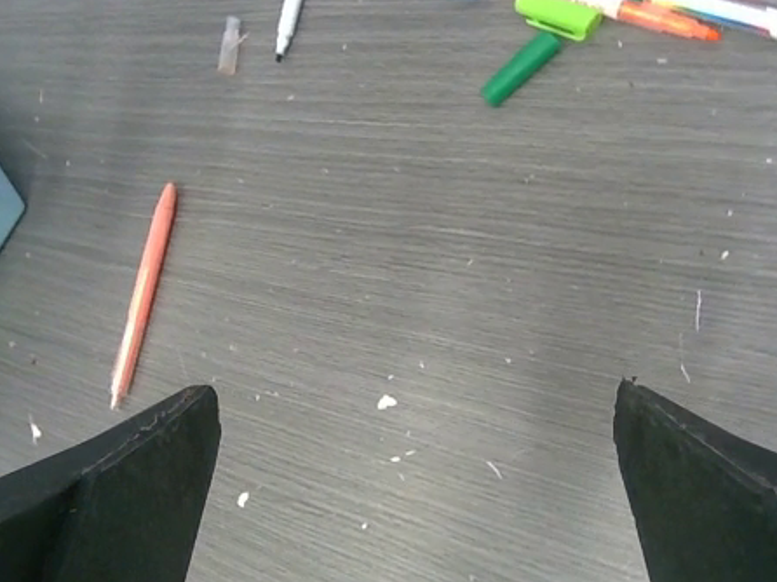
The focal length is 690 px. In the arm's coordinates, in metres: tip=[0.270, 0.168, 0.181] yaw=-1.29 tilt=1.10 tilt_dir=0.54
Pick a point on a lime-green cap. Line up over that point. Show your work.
Lime-green cap: at (565, 18)
Where the gripper would land: (588, 409)
Gap right in the image ≈ 0.001 m
Gap up in the image ≈ 0.177 m
Image right, in the arm's axes = (cos(yaw), sin(yaw)) = (cos(-1.29), sin(-1.29)) = (0.277, -0.961)
Image up, in the arm's axes = (-sin(yaw), cos(yaw)) = (0.961, 0.277)
Move = gap right × image right + gap up × image up = 0.001 × (0.277, -0.961) + 0.177 × (0.961, 0.277) = (0.170, 0.048) m
New position = tip + move = (0.270, 0.168) + (0.170, 0.048) = (0.440, 0.216) m
Length of the move = √(0.170² + 0.048²) = 0.177 m
Lined up before moving (within 0.02 m)? 0.177 ≥ 0.02, so no
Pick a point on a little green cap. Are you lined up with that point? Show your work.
Little green cap: at (542, 47)
Where the gripper would land: (588, 409)
Gap right in the image ≈ -0.011 m
Gap up in the image ≈ 0.165 m
Image right, in the arm's axes = (cos(yaw), sin(yaw)) = (cos(-1.29), sin(-1.29)) = (0.277, -0.961)
Image up, in the arm's axes = (-sin(yaw), cos(yaw)) = (0.961, 0.277)
Move = gap right × image right + gap up × image up = -0.011 × (0.277, -0.961) + 0.165 × (0.961, 0.277) = (0.156, 0.056) m
New position = tip + move = (0.270, 0.168) + (0.156, 0.056) = (0.426, 0.224) m
Length of the move = √(0.156² + 0.056²) = 0.166 m
Lined up (within 0.02 m)? 0.166 ≥ 0.02, so no
